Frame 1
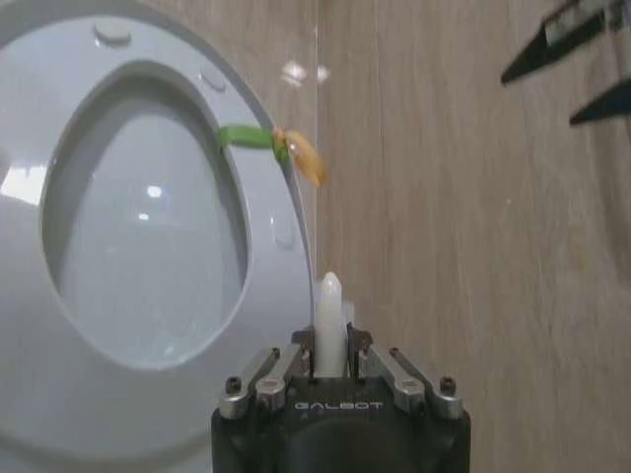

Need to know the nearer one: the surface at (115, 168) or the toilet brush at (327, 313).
The toilet brush at (327, 313)
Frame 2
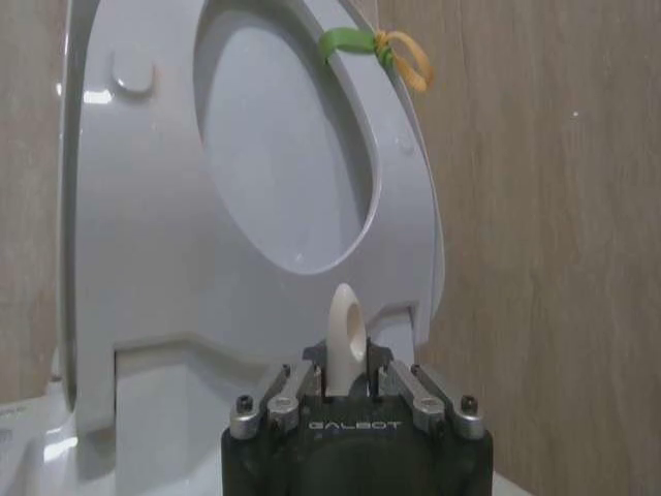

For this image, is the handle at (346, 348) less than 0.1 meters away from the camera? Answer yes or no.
No
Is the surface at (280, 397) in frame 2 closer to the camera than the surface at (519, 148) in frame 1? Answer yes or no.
Yes
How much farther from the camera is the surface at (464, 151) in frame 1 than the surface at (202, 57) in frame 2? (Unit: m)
0.221 meters
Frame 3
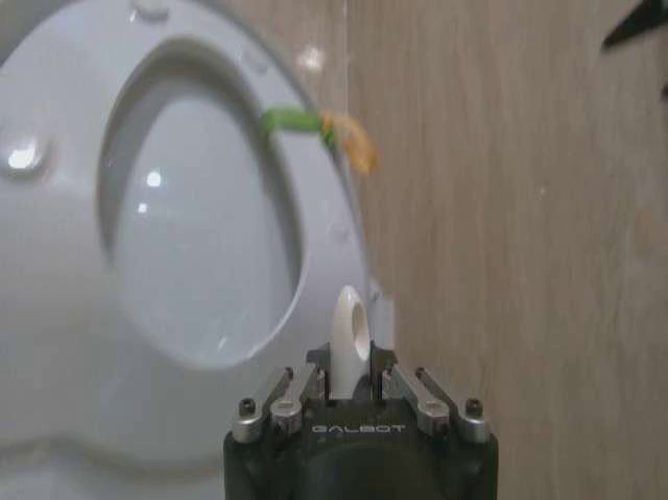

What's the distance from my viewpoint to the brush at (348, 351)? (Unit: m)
0.185 meters
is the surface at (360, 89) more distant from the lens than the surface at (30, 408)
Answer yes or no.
Yes
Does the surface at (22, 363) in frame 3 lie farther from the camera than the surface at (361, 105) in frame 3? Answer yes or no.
No
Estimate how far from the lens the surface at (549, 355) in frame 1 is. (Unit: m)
0.461 meters
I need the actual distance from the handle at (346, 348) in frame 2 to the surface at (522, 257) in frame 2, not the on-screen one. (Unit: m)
0.576 meters
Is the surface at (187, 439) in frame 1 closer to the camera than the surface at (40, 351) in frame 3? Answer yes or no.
No
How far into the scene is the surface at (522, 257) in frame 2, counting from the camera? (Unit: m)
0.633 meters
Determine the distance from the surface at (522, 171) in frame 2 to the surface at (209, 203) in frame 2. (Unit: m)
0.591 meters
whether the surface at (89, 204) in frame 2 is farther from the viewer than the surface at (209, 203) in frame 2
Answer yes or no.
No
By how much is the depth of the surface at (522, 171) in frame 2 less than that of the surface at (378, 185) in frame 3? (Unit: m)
0.240 meters
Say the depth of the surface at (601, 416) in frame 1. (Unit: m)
0.410 meters
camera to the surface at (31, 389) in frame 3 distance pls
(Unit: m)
0.235 meters
